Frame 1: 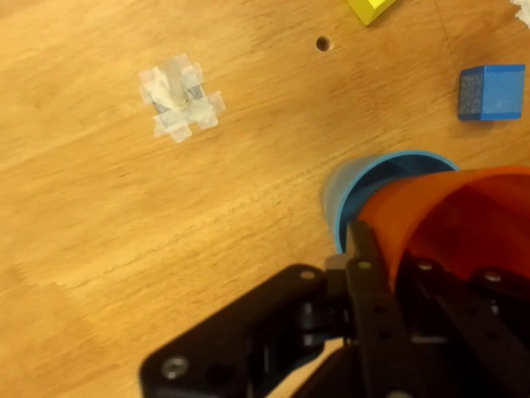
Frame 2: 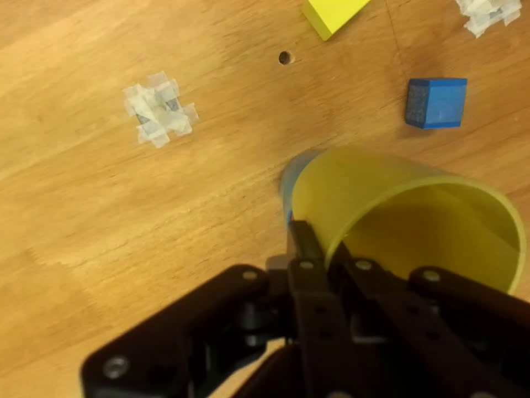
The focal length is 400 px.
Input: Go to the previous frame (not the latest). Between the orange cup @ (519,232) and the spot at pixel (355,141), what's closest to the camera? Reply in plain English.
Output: The orange cup @ (519,232) is the nearer one.
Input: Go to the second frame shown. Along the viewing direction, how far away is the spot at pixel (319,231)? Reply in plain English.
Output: 6.2 inches, roughly.
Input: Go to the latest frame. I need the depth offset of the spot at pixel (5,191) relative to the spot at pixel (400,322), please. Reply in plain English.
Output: The spot at pixel (5,191) is farther by 7.7 inches.
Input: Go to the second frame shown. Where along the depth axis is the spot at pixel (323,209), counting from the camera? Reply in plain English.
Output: That's 6.4 inches.
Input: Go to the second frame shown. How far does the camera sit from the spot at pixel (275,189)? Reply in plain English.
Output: Somewhere near 13.0 inches.
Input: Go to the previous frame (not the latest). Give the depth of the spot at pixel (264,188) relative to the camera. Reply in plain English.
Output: Roughly 11.0 inches.
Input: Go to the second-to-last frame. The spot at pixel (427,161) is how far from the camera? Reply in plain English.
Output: 8.7 inches or so.
